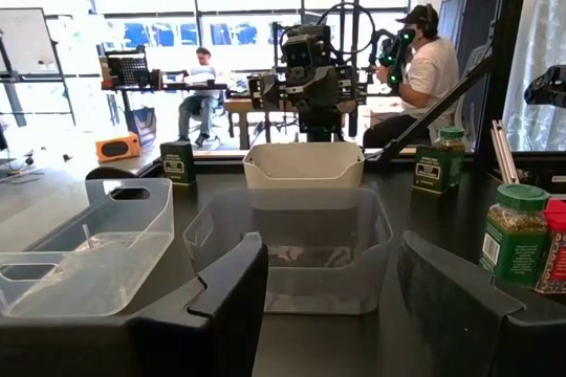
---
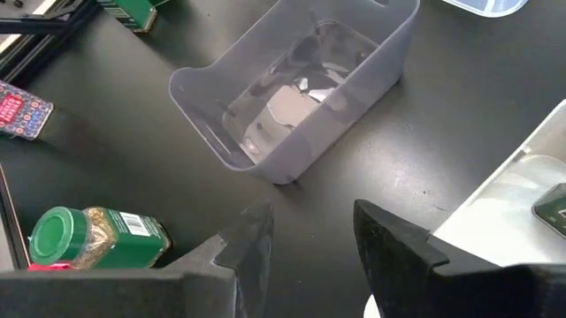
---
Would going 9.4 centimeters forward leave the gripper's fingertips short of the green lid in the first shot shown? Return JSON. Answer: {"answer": true}
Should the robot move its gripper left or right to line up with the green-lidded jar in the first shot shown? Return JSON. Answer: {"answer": "right"}
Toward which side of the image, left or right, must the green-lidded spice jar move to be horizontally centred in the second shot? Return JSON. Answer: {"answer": "right"}
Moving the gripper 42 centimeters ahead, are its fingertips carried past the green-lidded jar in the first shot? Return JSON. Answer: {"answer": true}
